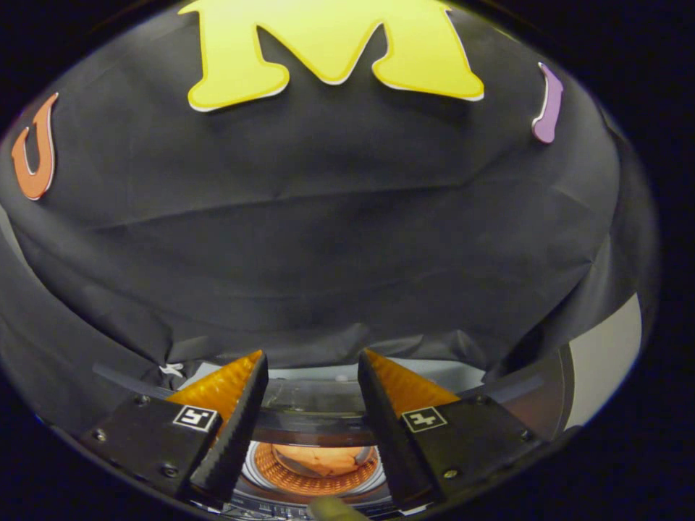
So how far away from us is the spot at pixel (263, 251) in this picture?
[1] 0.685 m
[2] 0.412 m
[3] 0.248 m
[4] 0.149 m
2
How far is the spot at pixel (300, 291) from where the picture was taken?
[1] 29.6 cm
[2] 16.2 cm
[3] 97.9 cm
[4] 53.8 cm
4
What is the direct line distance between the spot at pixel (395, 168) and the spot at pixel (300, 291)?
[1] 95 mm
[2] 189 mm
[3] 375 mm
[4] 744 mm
3
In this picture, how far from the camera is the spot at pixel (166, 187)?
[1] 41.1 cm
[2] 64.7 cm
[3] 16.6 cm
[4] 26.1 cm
4
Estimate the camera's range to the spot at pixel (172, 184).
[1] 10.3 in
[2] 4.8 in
1
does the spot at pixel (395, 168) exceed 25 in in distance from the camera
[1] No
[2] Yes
1
